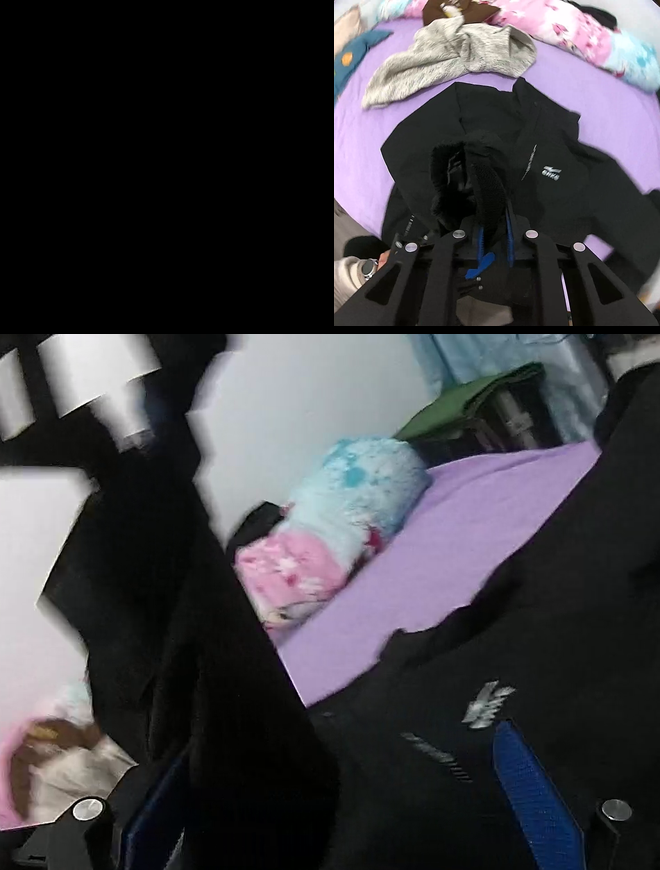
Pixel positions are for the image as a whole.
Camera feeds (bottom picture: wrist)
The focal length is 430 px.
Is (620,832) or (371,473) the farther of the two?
(371,473)

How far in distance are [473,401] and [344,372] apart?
0.56m

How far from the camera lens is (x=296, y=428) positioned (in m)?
1.30

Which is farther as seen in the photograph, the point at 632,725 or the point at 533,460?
the point at 533,460

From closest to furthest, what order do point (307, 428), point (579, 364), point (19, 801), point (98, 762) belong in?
point (98, 762) < point (19, 801) < point (579, 364) < point (307, 428)

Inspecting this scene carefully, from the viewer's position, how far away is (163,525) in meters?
0.13

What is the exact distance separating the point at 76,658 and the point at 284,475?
87.3cm

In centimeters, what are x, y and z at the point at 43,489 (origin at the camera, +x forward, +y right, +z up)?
(107.8, -88.0, 35.5)

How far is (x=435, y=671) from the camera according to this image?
41.7cm

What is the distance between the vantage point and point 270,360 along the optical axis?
123.2 centimetres

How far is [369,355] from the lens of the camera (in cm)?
132.6

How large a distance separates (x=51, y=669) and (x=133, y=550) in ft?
4.34

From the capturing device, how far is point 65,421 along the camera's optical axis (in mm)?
103

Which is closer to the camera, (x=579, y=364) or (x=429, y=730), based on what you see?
(x=429, y=730)

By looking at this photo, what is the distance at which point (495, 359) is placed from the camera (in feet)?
3.63

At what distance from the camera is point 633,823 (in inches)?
2.35

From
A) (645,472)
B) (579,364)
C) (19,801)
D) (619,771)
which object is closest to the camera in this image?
(619,771)

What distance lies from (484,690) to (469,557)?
34.0cm

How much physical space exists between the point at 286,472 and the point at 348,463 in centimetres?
35.8

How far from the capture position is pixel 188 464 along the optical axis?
0.448ft

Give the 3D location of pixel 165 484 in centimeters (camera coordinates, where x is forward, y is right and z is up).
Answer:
(13.2, -5.5, 3.9)

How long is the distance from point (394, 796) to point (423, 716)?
0.09 meters

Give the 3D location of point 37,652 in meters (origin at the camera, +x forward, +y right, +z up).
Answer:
(1.126, -0.928, -0.145)
